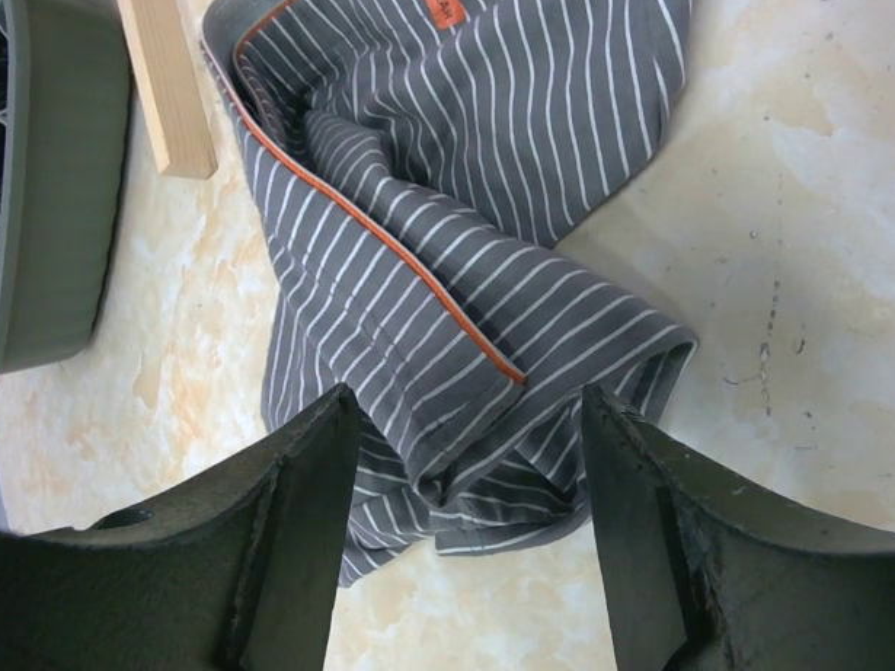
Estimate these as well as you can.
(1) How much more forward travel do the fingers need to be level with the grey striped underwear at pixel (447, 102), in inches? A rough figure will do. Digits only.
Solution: 4
